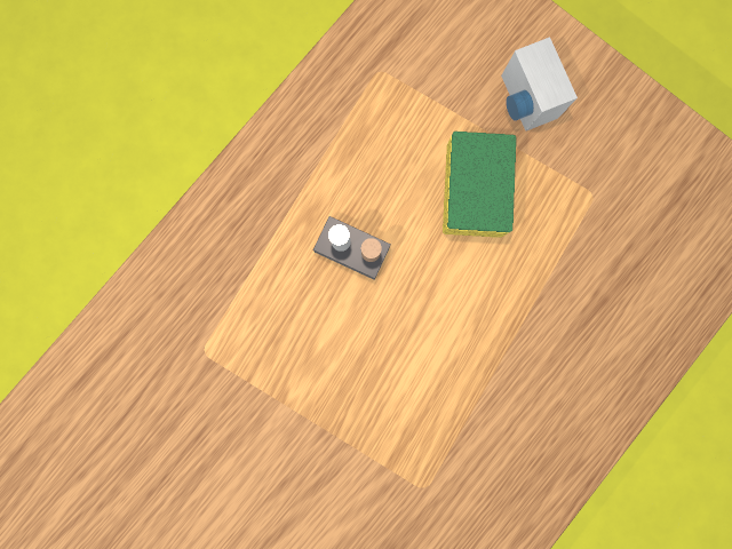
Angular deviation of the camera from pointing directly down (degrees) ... 5
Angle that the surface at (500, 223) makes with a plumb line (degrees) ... 90
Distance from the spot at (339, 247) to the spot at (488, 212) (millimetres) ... 152
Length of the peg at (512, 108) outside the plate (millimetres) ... 17
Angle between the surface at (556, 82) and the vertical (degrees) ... 90
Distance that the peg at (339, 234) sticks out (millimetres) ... 43
